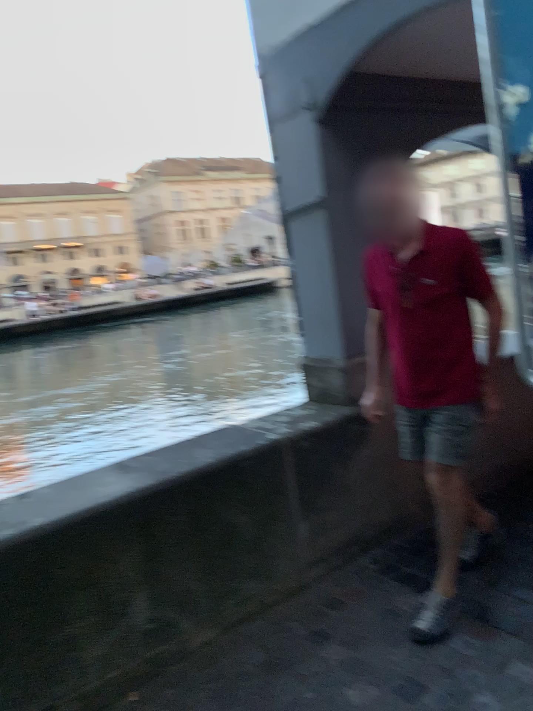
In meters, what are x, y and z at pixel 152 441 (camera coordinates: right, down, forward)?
(-0.49, 0.41, 2.58)

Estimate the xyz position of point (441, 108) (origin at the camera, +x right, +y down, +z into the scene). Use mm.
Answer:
(920, -1250, 3064)

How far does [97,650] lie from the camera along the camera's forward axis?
2.01 meters

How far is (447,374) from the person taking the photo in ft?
7.00

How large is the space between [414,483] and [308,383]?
73cm

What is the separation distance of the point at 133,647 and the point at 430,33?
263 cm

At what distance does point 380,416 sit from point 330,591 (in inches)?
32.0

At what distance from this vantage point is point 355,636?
7.11 ft

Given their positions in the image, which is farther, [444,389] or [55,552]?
[444,389]

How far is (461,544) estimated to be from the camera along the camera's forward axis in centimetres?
268

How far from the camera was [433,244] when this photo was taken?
6.78 ft

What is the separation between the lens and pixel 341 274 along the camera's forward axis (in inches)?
110

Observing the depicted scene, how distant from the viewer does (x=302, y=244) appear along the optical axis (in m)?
2.79

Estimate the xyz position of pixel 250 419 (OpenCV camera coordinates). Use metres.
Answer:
(-0.07, 0.33, 2.72)

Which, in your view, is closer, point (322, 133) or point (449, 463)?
point (449, 463)

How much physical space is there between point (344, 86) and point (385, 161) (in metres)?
0.41

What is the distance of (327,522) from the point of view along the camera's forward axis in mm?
2643

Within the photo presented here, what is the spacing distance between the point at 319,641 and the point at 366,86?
2.43 metres

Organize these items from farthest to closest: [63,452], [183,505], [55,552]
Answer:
[63,452], [183,505], [55,552]

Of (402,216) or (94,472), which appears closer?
(402,216)

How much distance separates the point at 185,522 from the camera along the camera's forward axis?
2.21 m

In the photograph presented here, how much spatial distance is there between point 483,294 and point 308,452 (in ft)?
3.29

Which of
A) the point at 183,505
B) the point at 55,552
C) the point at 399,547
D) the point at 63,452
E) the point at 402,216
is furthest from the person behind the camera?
the point at 399,547
